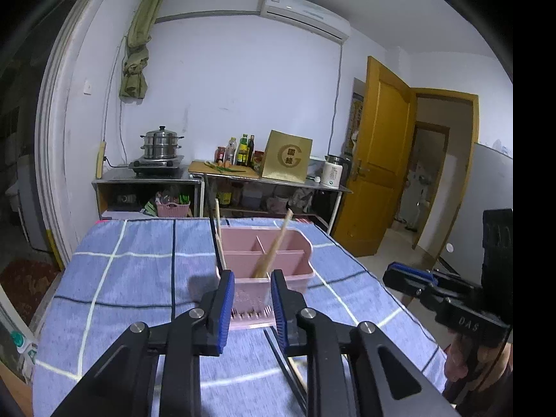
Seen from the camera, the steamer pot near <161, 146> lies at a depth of 1.1 meters.
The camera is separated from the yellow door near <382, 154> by 1.4 meters.
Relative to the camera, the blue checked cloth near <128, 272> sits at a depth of 0.3 meters.
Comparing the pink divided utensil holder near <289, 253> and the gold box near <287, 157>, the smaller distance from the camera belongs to the pink divided utensil holder.
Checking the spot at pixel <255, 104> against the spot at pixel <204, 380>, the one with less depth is the spot at pixel <204, 380>.
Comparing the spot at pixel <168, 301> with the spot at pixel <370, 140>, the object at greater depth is the spot at pixel <370, 140>.
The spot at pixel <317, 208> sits 1.8 meters from the camera.
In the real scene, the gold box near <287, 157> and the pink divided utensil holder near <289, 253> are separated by 1.0 meters, point to point.
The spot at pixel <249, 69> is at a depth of 1.2 meters.
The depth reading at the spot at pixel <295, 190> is 1.6 meters.
